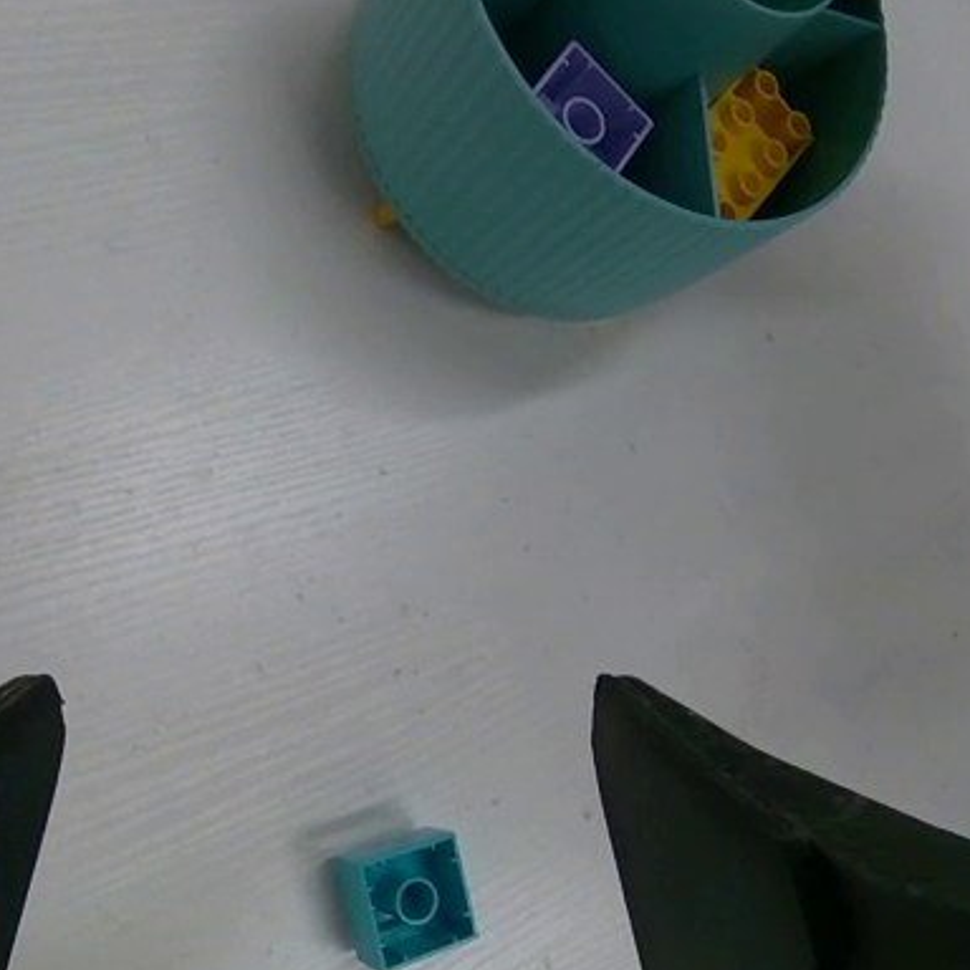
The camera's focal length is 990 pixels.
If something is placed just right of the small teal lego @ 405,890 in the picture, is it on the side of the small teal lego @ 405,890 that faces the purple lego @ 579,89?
Yes.
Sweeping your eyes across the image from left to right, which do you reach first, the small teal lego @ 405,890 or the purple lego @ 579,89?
The small teal lego.
